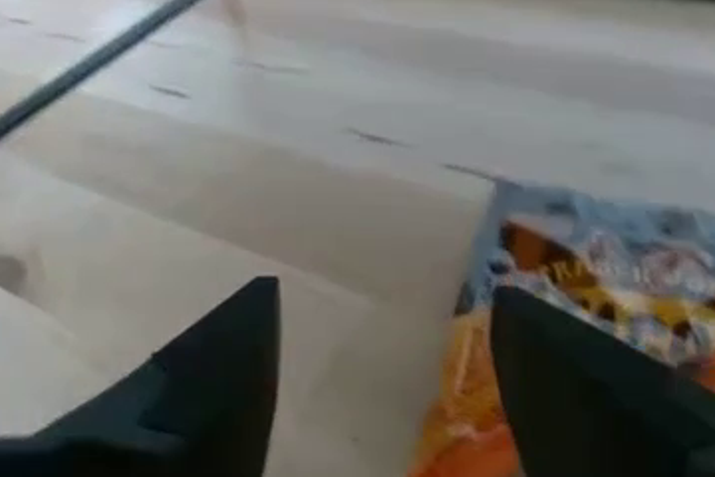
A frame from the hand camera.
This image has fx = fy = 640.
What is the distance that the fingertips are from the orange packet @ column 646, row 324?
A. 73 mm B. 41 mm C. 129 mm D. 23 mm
A
